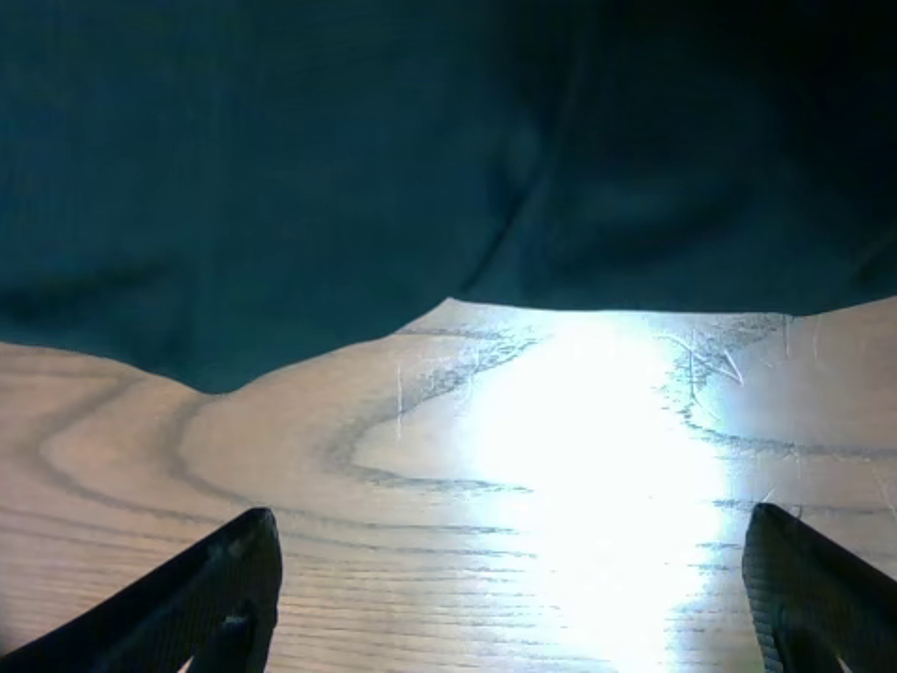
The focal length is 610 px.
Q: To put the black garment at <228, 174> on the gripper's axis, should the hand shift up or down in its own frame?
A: up
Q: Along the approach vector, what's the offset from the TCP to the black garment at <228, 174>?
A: approximately 15.7 centimetres
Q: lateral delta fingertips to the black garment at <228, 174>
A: left 10.6 centimetres
